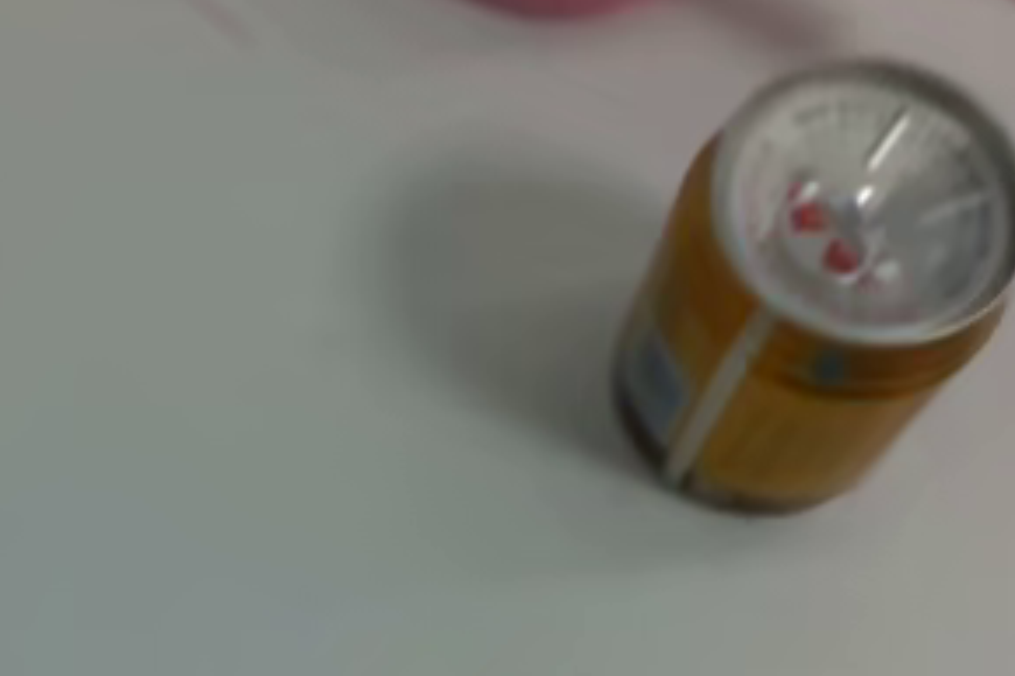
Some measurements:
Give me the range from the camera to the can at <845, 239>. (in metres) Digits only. 0.391
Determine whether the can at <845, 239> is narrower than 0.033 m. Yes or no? No
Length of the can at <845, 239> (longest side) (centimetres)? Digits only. 10.1
